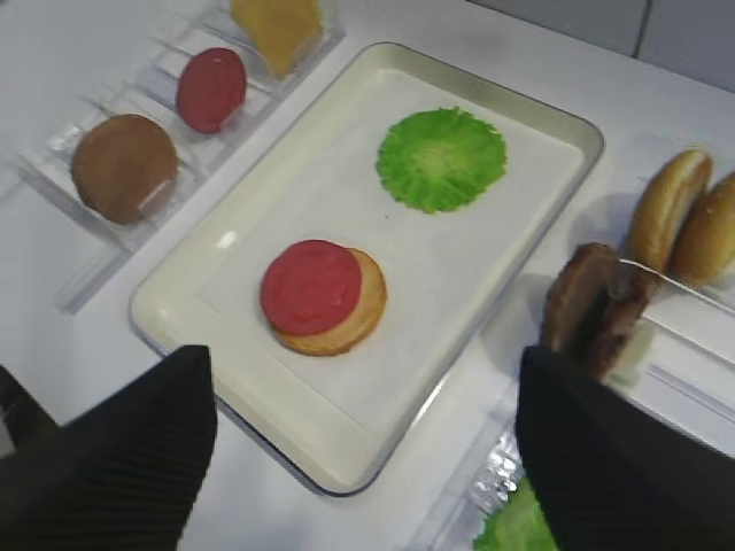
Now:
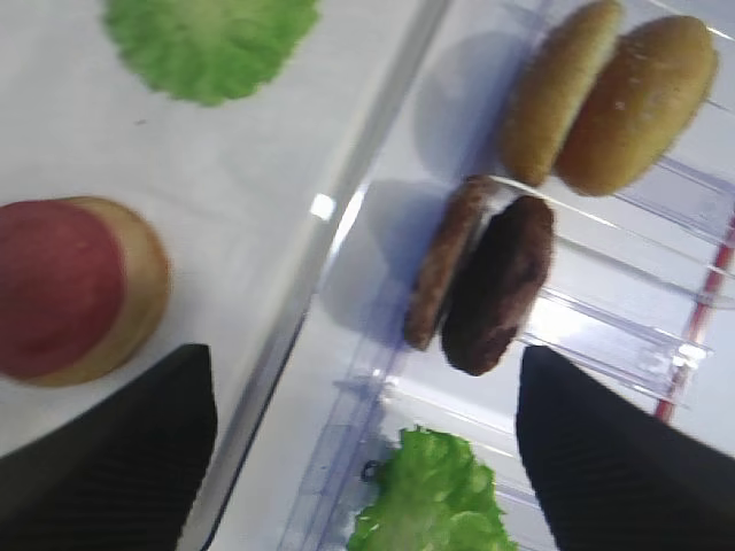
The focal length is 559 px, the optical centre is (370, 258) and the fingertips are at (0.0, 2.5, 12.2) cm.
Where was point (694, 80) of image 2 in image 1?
out of view
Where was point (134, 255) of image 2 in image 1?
[369, 282]
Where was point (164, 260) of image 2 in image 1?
[385, 294]
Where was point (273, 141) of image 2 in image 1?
[465, 237]
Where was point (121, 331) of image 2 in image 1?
[350, 323]
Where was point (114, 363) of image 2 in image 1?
[341, 346]
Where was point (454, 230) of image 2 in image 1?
[578, 260]
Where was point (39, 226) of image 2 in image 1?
[320, 254]
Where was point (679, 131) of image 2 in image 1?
out of view
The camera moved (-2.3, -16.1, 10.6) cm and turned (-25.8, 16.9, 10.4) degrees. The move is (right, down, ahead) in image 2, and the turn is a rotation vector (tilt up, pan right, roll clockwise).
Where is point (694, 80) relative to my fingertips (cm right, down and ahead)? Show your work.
Same point in image 1: out of view, so can't triangulate
Depth by eye ≈ 23.9 cm
Right of the camera ≈ 13.7 cm
Down from the camera ≈ -7.5 cm
From the fingertips = (right, down, depth) − fingertips = (13.7, -7.5, 23.9) − (0.0, 2.5, 12.2) = (13.7, -10.0, 11.7) cm
Between the fingers? no
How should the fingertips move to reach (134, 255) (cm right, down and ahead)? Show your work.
Same point in image 1: (369, 282)
Lens distortion: small
With the camera's turn undone = (369, 282) rotated by (25.8, -16.9, -10.4) degrees = (169, 28)
Parallax in y = 28 − 255 = -227 px
Pixels from centre = 28 − 258 = -230 px
Depth = (focal length × move down − pixels from centre × move ahead) ÷ parallax = (559 × (-16.1) − (-230) × 10.6) ÷ (-227) = (-8999.9 − (-2438)) ÷ (-227) = -6561.9 ÷ (-227) = 28.9 cm
Right of the camera = (x − centre x) × depth ÷ focal length = (134 − 370) × 28.9 ÷ 559 = -12.2 cm
Down from the camera = (y − centre y) × depth ÷ focal length = (255 − 258) × 28.9 ÷ 559 = -0.2 cm
From the fingertips = (right, down, depth) − fingertips = (-12.2, -0.2, 28.9) − (0.0, 2.5, 12.2) = (-12.2, -2.7, 16.7) cm
Between the fingers? no
